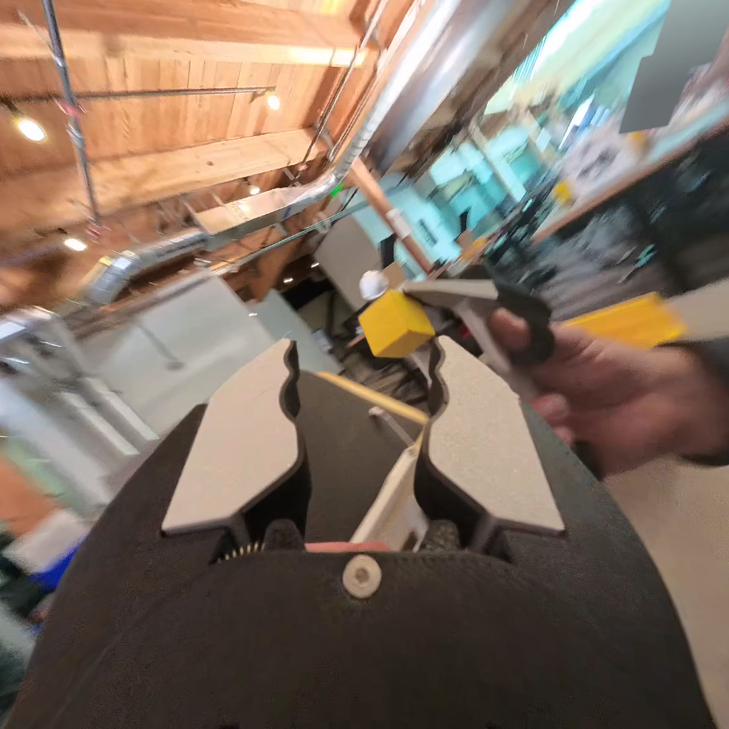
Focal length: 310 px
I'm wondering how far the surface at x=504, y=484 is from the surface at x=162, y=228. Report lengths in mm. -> About 4999mm
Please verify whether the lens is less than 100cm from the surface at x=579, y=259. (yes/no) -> No
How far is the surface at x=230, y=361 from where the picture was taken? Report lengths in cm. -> About 464.6cm
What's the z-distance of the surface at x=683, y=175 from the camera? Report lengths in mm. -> About 2036mm
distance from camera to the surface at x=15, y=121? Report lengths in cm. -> About 206.3cm
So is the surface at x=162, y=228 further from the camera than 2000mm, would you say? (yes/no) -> Yes
